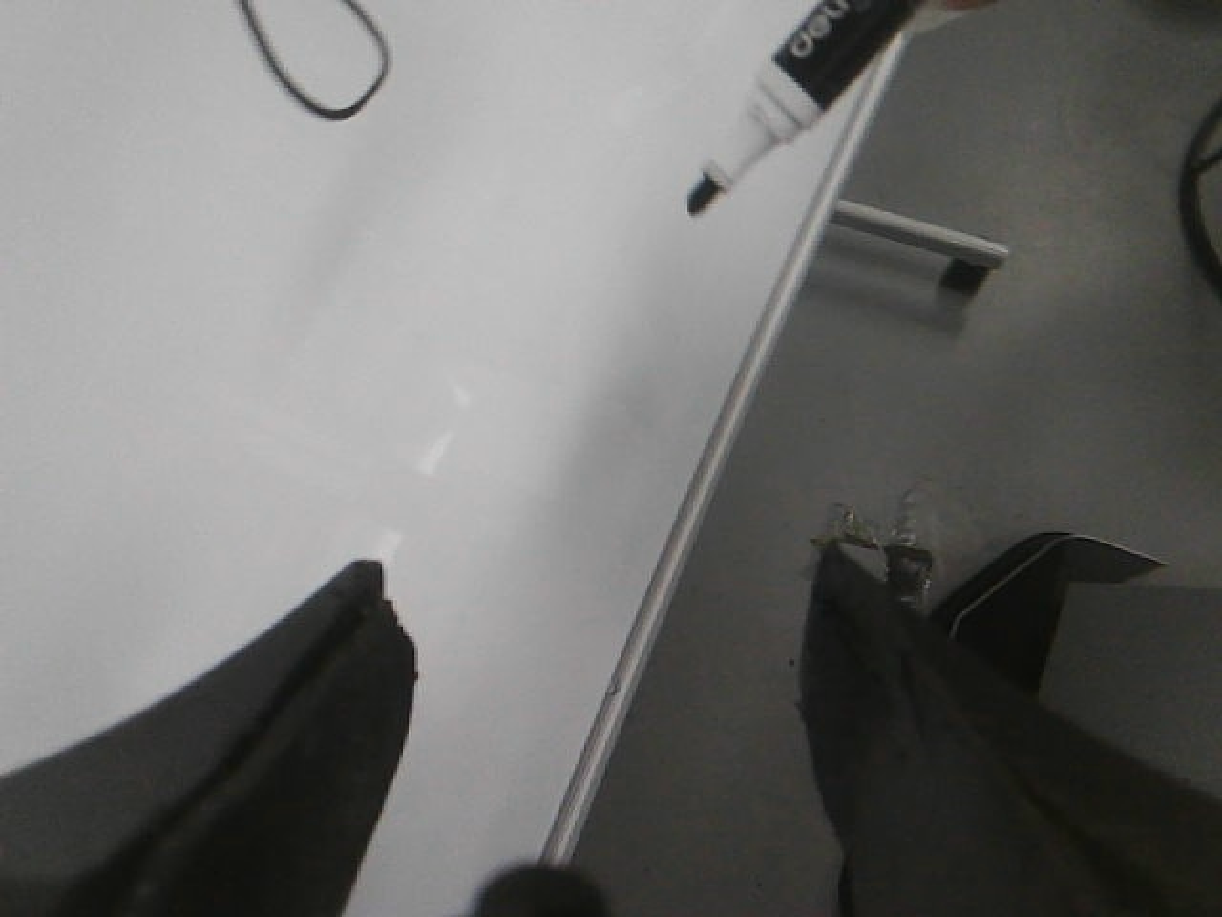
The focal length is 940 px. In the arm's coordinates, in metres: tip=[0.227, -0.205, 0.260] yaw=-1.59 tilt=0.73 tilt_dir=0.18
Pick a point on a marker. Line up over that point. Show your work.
Marker: pixel (837, 39)
Spot straight below the gripper: (736, 767)
Offset right in the image ≈ 0.037 m
Offset up in the image ≈ 0.119 m
Image right, in the arm's axes = (cos(yaw), sin(yaw)) = (cos(-1.59), sin(-1.59)) = (-0.019, -1.000)
Image up, in the arm's axes = (-sin(yaw), cos(yaw)) = (1.000, -0.019)
Move = offset right · image right + offset up · image up = 0.037 · (-0.019, -1.000) + 0.119 · (1.000, -0.019) = (0.118, -0.039) m
New position = tip + move = (0.227, -0.205) + (0.118, -0.039) = (0.345, -0.244) m
Length of the move = √(0.118² + (-0.039)²) = 0.124 m
Lined up already (within 0.02 m)? 0.124 ≥ 0.02, so no
